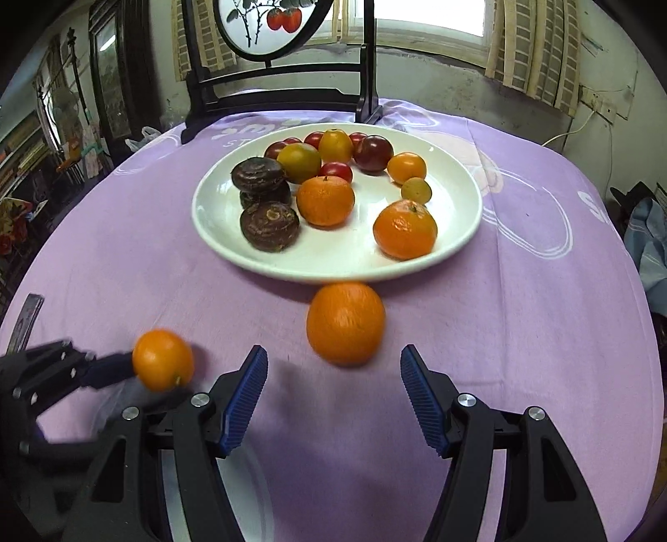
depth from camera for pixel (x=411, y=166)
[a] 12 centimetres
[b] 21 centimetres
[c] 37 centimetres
b
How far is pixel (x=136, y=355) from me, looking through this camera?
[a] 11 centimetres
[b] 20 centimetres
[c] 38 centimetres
a
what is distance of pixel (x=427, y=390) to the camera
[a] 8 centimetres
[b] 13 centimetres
a
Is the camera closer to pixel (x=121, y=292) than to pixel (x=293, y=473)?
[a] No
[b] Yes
a
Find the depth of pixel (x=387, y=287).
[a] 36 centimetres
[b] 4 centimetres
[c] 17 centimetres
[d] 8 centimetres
c
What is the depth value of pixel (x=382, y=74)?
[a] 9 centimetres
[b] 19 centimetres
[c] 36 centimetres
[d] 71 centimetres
d
